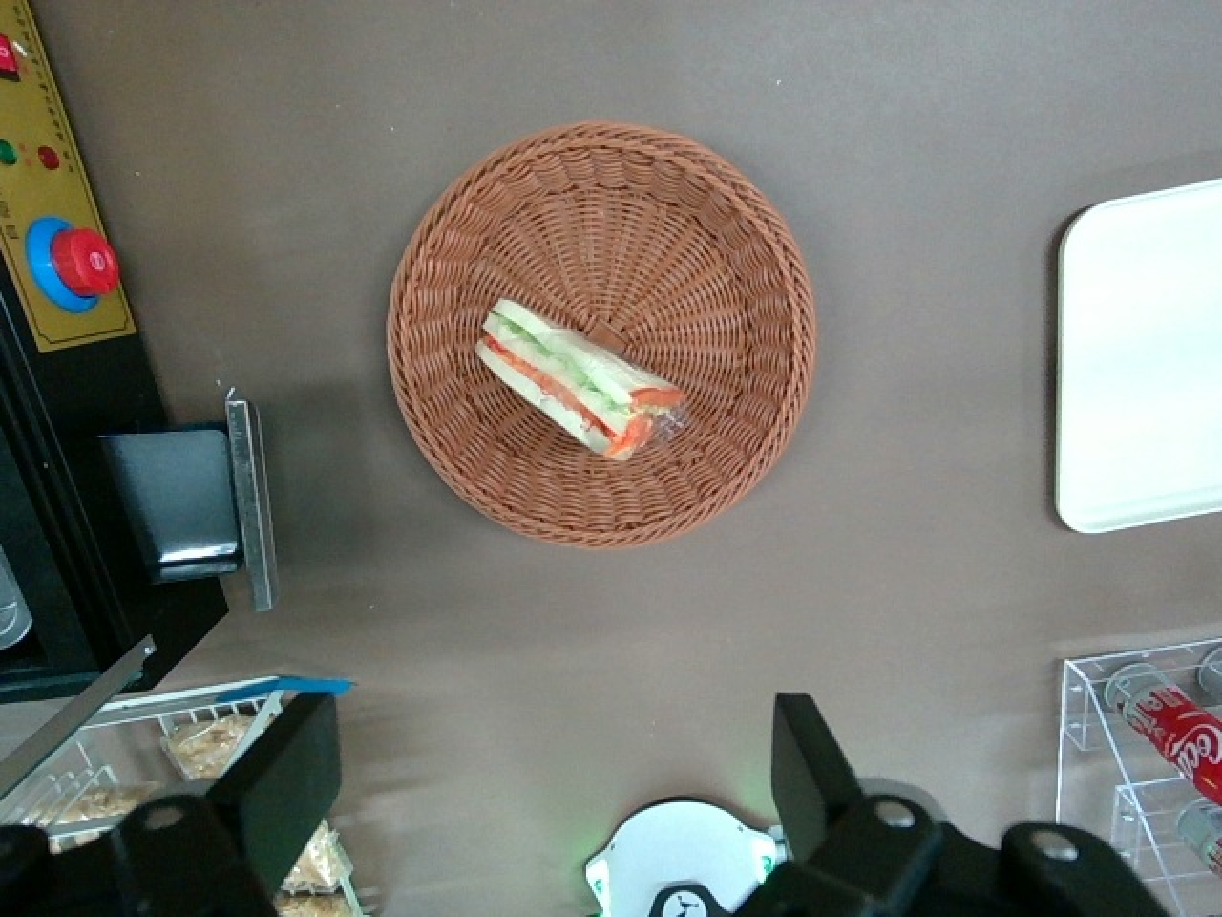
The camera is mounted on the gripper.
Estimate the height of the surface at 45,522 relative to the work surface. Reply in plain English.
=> Measured up from the work surface, the surface at 45,522 is at 14.7 cm.
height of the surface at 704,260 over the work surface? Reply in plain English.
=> Measured up from the work surface, the surface at 704,260 is at 1.8 cm.
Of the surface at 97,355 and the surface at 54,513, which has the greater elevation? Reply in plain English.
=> Of the surface at 97,355 and the surface at 54,513, the surface at 54,513 is higher.
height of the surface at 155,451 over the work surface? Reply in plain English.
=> Relative to the work surface, the height of the surface at 155,451 is 7.7 cm.
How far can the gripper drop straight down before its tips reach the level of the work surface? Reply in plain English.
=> To bring its tips level with the work surface, the hand must descend 42.6 cm.
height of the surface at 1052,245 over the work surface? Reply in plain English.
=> The surface at 1052,245 is 0.0 cm above the work surface.
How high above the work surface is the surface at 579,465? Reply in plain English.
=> The surface at 579,465 is 1.7 cm above the work surface.
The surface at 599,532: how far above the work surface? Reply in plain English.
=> The surface at 599,532 is 5.3 cm above the work surface.
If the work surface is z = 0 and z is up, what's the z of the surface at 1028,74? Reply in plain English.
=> The surface at 1028,74 is 0.0 cm above the work surface.
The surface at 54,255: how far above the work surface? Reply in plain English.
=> Relative to the work surface, the height of the surface at 54,255 is 8.1 cm.
